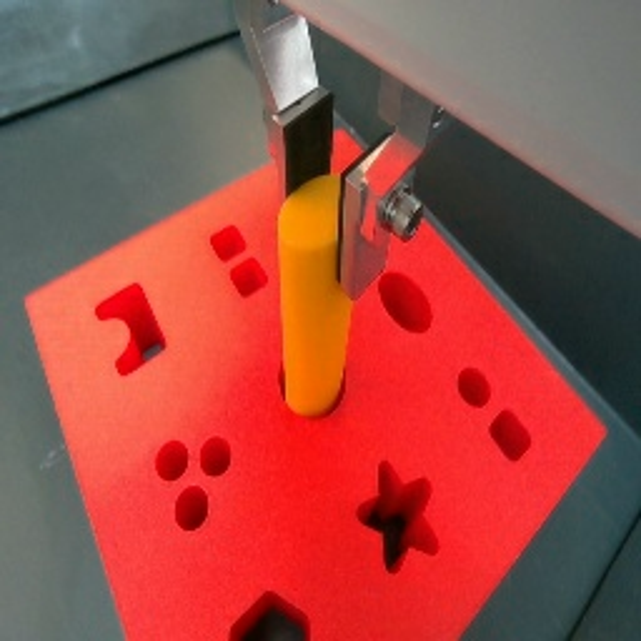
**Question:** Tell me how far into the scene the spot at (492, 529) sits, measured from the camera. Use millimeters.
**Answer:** 179 millimeters

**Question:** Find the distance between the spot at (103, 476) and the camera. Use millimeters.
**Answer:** 177 millimeters

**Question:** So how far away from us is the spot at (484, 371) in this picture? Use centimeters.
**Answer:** 21.5 centimeters

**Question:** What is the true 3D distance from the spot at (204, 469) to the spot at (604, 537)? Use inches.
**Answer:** 9.2 inches

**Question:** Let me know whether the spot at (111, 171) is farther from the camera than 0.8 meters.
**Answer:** nope

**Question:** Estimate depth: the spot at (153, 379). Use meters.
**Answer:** 0.200 meters

